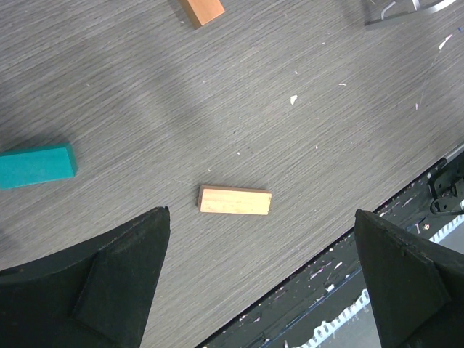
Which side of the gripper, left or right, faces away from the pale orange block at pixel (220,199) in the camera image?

right

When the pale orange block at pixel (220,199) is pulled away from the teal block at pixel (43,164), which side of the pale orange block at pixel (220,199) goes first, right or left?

right

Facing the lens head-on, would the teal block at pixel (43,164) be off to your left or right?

right

